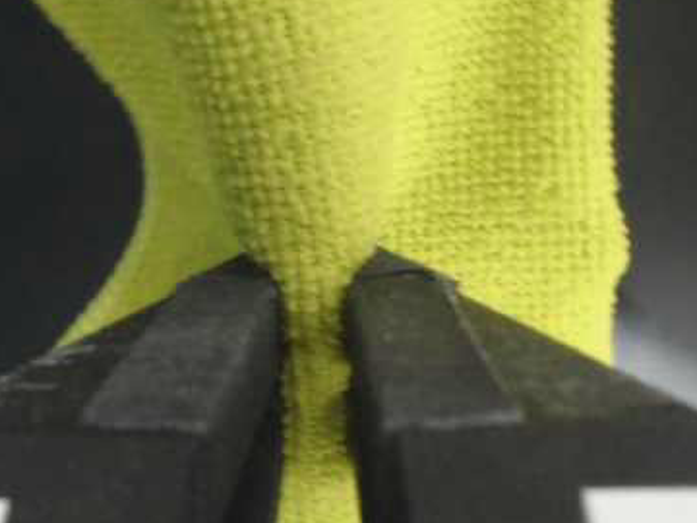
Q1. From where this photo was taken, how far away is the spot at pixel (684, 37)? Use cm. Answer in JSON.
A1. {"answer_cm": 28.7}

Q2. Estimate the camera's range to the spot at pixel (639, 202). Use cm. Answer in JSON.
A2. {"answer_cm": 29.7}

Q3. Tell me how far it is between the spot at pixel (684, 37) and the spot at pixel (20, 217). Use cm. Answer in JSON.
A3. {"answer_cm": 16.8}

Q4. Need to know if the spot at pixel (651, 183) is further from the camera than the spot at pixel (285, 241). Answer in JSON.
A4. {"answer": true}

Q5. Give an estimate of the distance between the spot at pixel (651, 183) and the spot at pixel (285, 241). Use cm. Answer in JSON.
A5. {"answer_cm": 17.4}

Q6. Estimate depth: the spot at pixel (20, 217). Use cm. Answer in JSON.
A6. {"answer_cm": 31.0}

